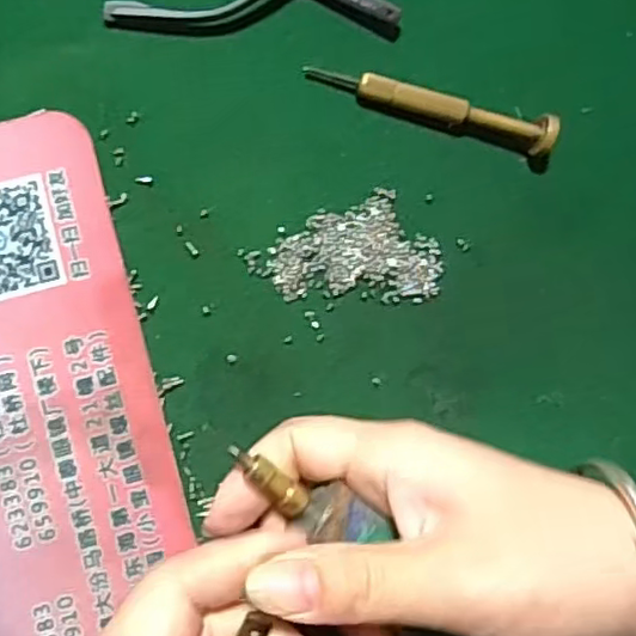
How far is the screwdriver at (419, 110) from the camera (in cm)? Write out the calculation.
Edges: (303, 72), (559, 134)
Physical size across the view ≈ 9.7 cm
Size in pixels = √((559 - 303)² + (134 - 72)²) = 263 px
Focal length ≈ 740 px
Depth = focal length · physical size / size in pixels = 740 · 9.7 / 263 = 27.3 cm
